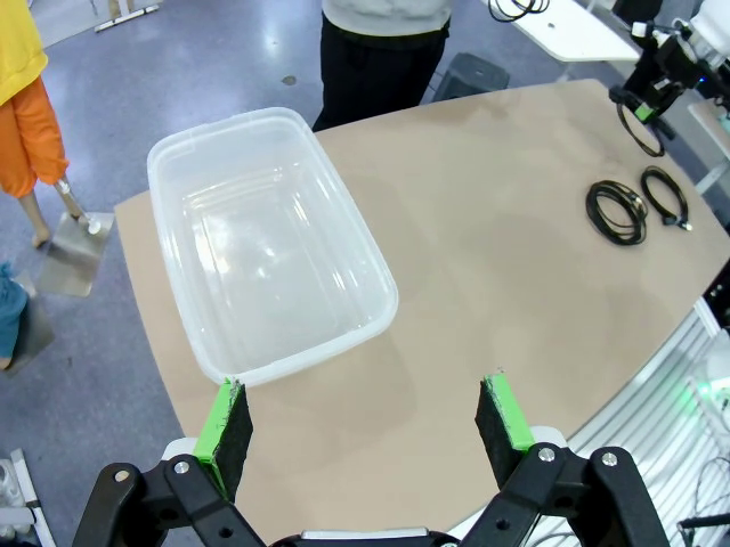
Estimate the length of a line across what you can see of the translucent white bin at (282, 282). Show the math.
Actual size: about 21.2 cm
Edges: (169, 277), (356, 207)
Apparent size = sqrt((356 - 169)^2 + (277 - 207)^2) = 200 px
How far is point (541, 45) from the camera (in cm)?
98.9
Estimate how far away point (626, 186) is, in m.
0.733
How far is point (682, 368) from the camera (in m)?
0.731
